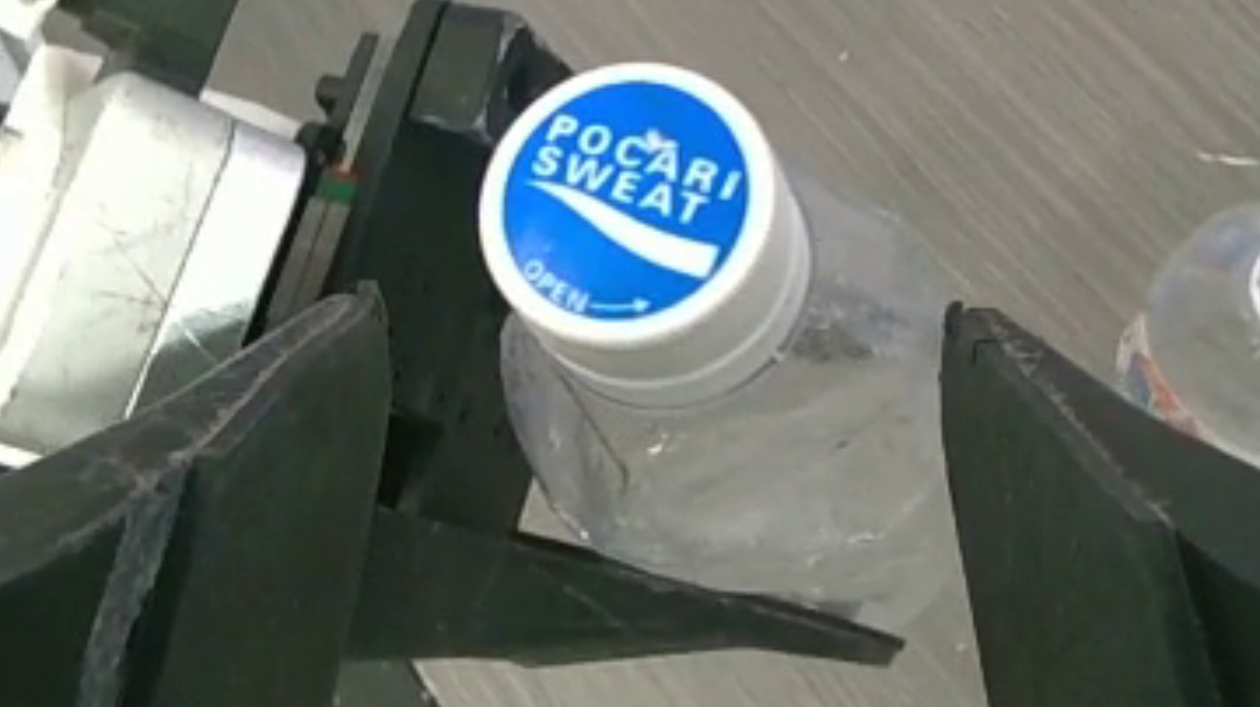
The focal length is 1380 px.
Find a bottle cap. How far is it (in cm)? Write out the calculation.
Location: (642, 218)
Edges: (551, 91), (743, 379)
Size in pixels = sqrt((743 - 551)^2 + (379 - 91)^2) = 346 px
Actual size ≈ 3.4 cm
Depth = focal length * actual size / size in pixels = 1380 * 3.4 / 346 = 13.6 cm
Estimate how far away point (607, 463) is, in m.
0.16
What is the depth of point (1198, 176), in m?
0.54
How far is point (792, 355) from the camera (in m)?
0.15
